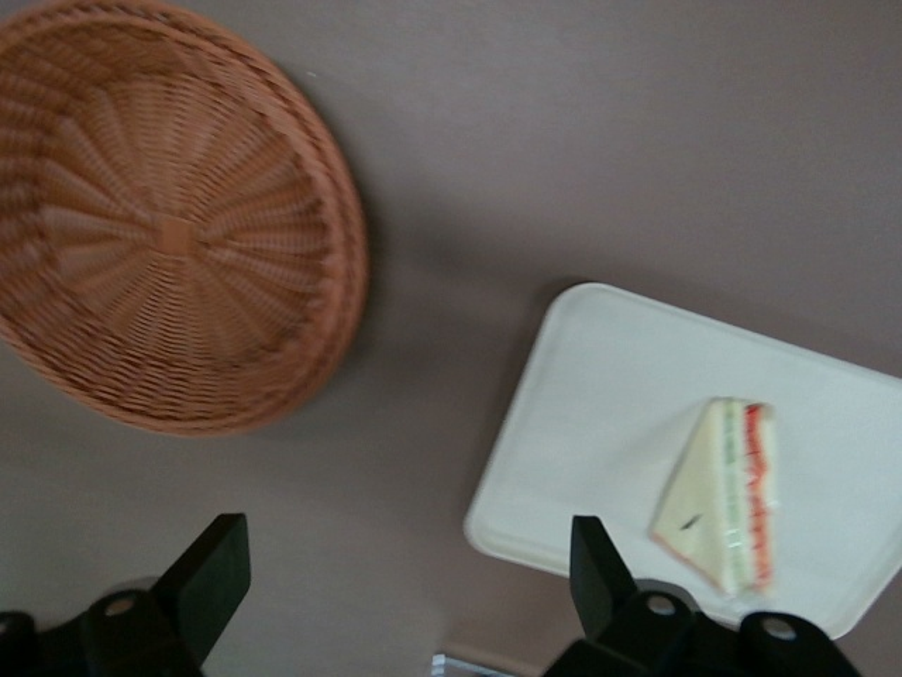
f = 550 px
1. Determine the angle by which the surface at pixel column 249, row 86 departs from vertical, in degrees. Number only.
27
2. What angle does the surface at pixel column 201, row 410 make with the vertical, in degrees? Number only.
34
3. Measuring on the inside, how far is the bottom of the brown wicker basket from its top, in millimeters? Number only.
46
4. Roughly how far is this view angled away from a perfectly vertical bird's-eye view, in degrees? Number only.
20
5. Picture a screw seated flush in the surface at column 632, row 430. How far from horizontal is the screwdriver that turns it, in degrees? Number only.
90
